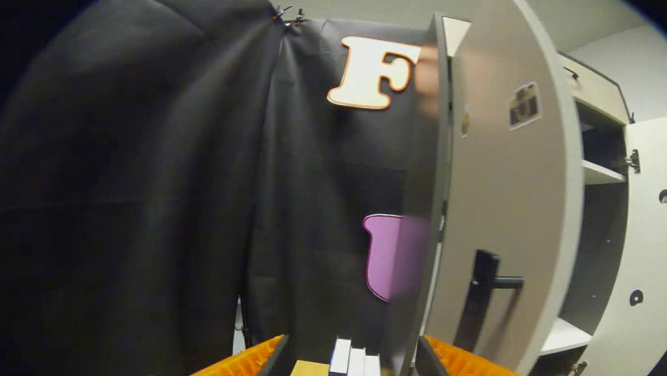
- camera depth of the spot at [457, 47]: 34.1 centimeters
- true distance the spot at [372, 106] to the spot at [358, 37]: 32.3 centimeters
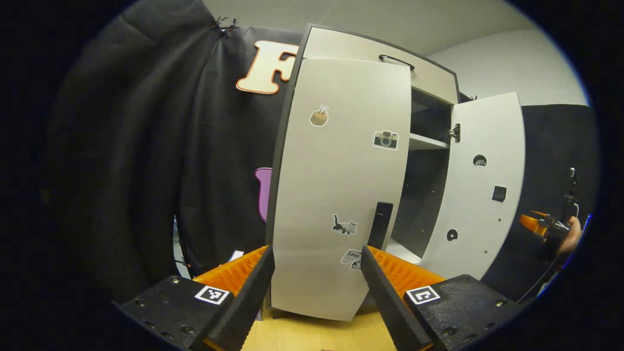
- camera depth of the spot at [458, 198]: 38.4 centimeters
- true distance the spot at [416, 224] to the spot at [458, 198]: 21.4 centimeters
